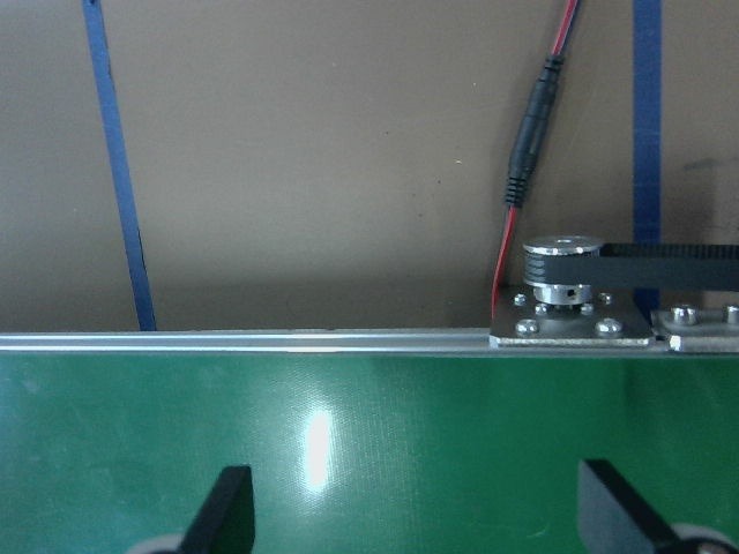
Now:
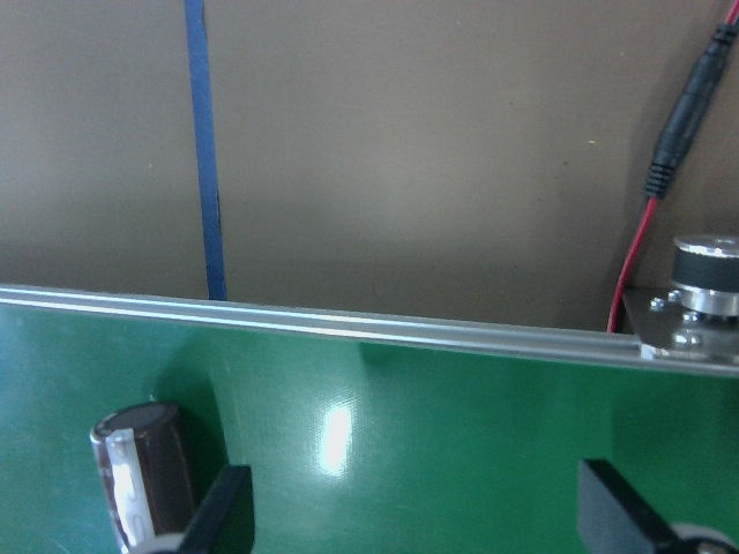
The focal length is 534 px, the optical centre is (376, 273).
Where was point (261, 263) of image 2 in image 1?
[185, 292]
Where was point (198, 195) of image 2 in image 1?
[120, 234]
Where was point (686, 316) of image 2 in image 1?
[537, 308]
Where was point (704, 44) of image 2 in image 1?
[538, 72]
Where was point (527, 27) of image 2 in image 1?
[392, 66]
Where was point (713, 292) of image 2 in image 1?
[556, 286]
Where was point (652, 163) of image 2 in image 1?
[509, 177]
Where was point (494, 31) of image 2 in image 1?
[366, 71]
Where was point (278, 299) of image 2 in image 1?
[204, 323]
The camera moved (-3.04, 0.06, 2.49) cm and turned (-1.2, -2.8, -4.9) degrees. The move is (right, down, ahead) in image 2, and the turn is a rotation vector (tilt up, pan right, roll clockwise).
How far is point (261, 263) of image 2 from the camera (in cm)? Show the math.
Match in image 1: (185, 292)
Lens distortion: small
Corrected for the turn = (185, 292) rotated by (1.2, 2.8, 4.9) degrees = (214, 266)
Shift in x = 214 - 261 = -47 px
Pixels from centre = 214 - 376 = -162 px
Depth = (focal length × move right - pixels from centre × move ahead) / shift = (534 × (-3.04) - (-162) × 2.49) / (-47) = (-1623.36 - (-403.38)) / (-47) = -1219.98 / (-47) = 26.0 cm
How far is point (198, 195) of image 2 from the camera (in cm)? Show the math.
Match in image 1: (120, 234)
Lens distortion: small
Corrected for the turn = (120, 234) rotated by (1.2, 2.8, 4.9) degrees = (155, 203)
Shift in x = 155 - 198 = -43 px
Pixels from centre = 155 - 376 = -221 px
Depth = (focal length × move right - pixels from centre × move ahead) / shift = (534 × (-3.04) - (-221) × 2.49) / (-43) = (-1623.36 - (-550.29)) / (-43) = -1073.07 / (-43) = 25.0 cm
